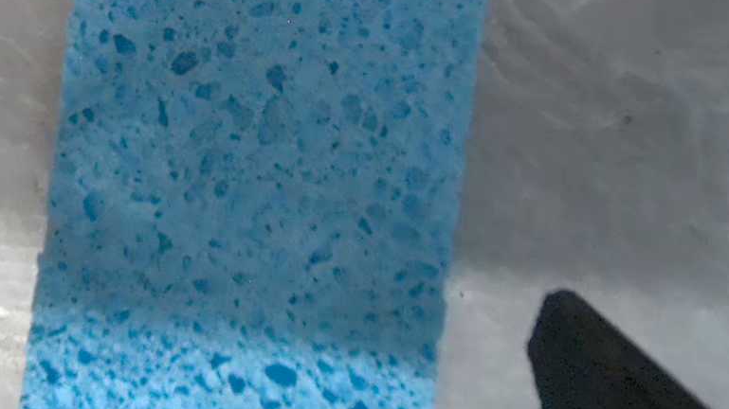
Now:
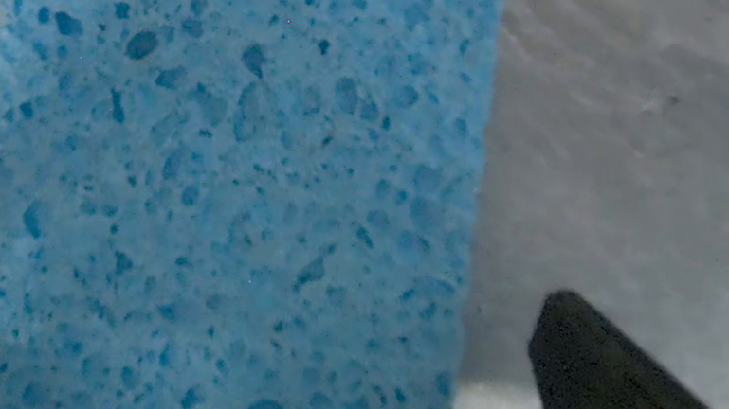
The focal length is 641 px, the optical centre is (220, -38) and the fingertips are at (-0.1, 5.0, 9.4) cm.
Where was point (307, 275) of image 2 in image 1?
[317, 257]
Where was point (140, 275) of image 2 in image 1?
[179, 253]
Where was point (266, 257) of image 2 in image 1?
[283, 241]
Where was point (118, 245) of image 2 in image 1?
[160, 228]
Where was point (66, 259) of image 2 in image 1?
[117, 239]
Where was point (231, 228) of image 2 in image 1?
[255, 216]
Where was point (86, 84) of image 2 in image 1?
[137, 94]
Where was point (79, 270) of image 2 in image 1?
[128, 248]
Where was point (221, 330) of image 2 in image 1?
[245, 301]
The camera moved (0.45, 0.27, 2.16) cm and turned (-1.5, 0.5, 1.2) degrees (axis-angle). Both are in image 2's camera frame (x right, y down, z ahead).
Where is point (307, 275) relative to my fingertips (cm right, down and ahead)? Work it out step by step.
Same point in image 1: (317, 257)
Lens distortion: small
Corrected for the turn = (317, 257) rotated by (1.5, -0.5, -1.2) degrees = (316, 235)
Shift in y = 235 - 275 = -40 px
Pixels from centre = 235 - (-38) = 273 px
Depth = (focal length × move down - pixels from centre × move ahead) / shift = (641 × 0.27 - 273 × 2.16) / (-40) = (173.07 - 589.68) / (-40) = -416.61 / (-40) = 10.4 cm
Right of the camera ≈ 1.4 cm
Down from the camera ≈ 4.8 cm
Offset = (right, down, depth) - fingertips = (1.4, 4.8, 10.4) - (-0.1, 5.0, 9.4) = (1.5, -0.2, 1.0) cm
If I closed now, would that point be between the fingertips? maybe
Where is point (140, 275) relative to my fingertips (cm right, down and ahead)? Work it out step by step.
Same point in image 1: (179, 253)
Lens distortion: small
Corrected for the turn = (179, 253) rotated by (1.5, -0.5, -1.2) degrees = (180, 234)
Shift in y = 234 - 275 = -41 px
Pixels from centre = 234 - (-38) = 272 px
Depth = (focal length × move down - pixels from centre × move ahead) / shift = (641 × 0.27 - 272 × 2.16) / (-41) = (173.07 - 587.52) / (-41) = -414.45 / (-41) = 10.1 cm
Right of the camera ≈ -1.3 cm
Down from the camera ≈ 4.6 cm
Offset = (right, down, depth) - fingertips = (-1.3, 4.6, 10.1) - (-0.1, 5.0, 9.4) = (-1.2, -0.4, 0.7) cm
If I closed now, would that point be between the fingertips? maybe
